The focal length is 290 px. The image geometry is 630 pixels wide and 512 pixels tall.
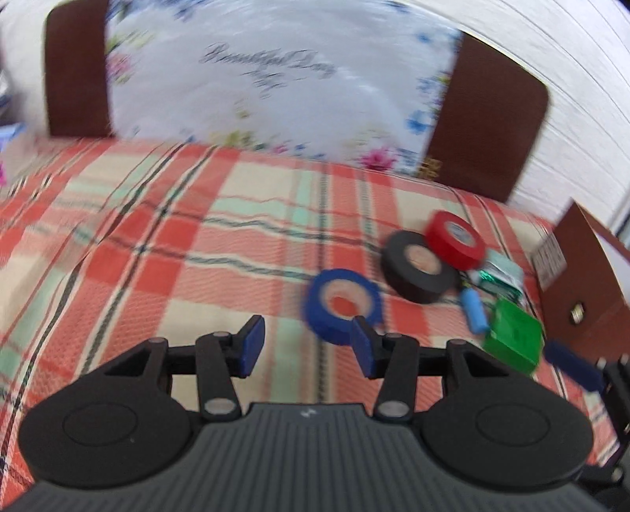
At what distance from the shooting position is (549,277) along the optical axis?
263mm

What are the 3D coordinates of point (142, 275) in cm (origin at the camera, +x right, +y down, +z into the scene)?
(-12.3, 1.7, 19.8)

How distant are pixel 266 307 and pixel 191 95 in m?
0.307

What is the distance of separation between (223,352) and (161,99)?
15.03 inches

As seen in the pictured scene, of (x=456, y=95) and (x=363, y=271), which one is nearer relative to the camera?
(x=363, y=271)

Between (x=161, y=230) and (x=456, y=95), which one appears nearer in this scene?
(x=161, y=230)

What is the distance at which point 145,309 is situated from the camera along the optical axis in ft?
0.590

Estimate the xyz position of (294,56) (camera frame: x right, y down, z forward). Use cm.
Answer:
(-1.4, -24.1, 30.3)

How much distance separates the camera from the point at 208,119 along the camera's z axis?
1.172 feet

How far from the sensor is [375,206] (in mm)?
319

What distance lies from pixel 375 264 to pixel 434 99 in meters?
0.261

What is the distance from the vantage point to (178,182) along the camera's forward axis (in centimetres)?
28.1

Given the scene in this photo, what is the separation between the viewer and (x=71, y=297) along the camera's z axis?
16.7cm

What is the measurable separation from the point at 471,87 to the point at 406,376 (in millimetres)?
415

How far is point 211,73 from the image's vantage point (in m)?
0.312

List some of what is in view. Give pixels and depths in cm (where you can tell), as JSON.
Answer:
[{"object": "plaid-cloth table", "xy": [197, 244], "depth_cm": 23.1}, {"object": "blue tape roll", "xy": [343, 305]}]

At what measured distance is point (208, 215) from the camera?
0.258 metres
